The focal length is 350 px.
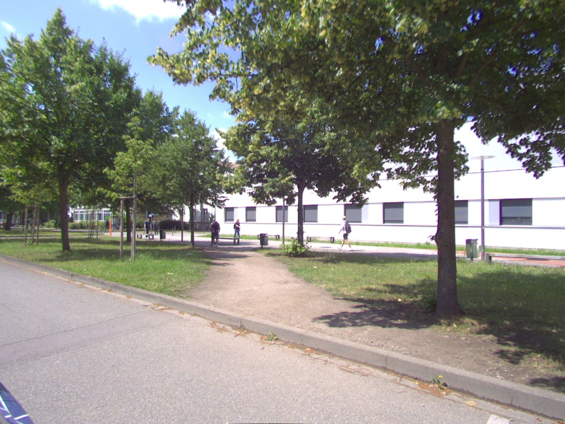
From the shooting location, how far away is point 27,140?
12.1m

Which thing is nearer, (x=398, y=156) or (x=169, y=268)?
(x=398, y=156)

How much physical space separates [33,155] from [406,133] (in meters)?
12.8

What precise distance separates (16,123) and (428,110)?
12.7 m

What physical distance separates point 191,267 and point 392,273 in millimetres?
5331

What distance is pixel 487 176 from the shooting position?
69.8ft

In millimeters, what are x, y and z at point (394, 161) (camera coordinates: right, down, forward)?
(2318, -1015, 7391)

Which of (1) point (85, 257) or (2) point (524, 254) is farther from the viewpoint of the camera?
(1) point (85, 257)

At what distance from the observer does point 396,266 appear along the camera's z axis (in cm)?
1119

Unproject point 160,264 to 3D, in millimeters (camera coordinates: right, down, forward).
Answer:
(-3305, 1374, 9459)

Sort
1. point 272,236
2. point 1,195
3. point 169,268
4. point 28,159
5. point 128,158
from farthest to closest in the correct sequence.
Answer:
point 272,236, point 1,195, point 28,159, point 128,158, point 169,268

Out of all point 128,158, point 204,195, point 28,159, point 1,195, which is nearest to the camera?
point 128,158

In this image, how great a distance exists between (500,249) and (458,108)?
62.4ft

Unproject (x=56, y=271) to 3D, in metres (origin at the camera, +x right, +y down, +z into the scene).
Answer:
(-5.98, 1.53, 9.14)

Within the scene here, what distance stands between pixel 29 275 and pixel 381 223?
70.6 ft

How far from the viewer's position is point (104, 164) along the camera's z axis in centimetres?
1221

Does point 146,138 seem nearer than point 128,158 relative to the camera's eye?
No

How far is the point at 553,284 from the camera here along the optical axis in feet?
25.4

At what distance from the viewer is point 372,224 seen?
1026 inches

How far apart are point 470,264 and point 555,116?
714cm

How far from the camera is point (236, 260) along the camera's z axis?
12958 mm

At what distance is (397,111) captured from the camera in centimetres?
372

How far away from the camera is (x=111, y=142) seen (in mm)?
12196
